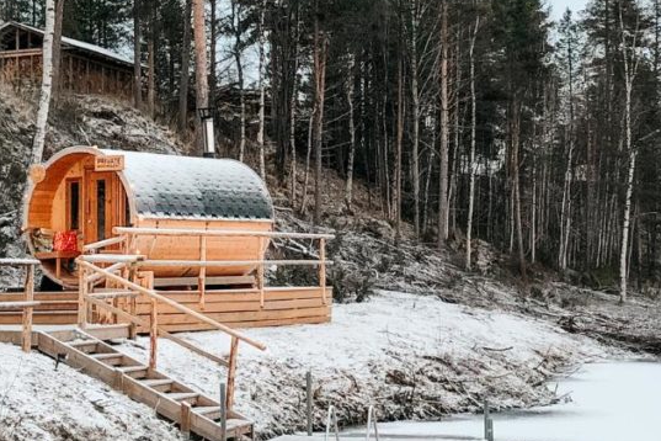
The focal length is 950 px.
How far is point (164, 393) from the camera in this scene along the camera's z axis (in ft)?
41.9

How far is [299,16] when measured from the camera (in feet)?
124

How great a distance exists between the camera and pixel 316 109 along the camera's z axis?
35607mm

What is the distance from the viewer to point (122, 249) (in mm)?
17558

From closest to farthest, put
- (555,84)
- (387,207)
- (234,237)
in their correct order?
1. (234,237)
2. (387,207)
3. (555,84)

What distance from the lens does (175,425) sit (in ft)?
40.5

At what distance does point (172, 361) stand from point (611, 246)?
145ft

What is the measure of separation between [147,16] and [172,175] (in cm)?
2161

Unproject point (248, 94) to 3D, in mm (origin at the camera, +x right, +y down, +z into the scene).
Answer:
(-3725, -5716, 42900)

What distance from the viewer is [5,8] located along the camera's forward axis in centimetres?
5902

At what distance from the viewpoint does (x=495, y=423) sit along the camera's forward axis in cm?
1586

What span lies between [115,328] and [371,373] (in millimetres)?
4718

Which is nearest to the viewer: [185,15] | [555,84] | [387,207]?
[185,15]

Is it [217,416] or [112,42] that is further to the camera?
[112,42]

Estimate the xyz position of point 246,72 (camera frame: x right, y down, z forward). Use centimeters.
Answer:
(-402, -714, 4554)

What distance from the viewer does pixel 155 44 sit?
41184 mm

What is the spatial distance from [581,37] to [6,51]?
32960mm

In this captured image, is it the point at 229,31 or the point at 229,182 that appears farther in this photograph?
the point at 229,31

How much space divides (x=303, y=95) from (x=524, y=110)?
36.9 ft

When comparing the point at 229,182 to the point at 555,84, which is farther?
the point at 555,84

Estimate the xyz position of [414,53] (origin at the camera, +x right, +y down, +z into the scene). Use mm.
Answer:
(3158, -6297, 35619)

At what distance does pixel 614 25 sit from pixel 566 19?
18323mm

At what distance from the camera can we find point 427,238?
135 feet
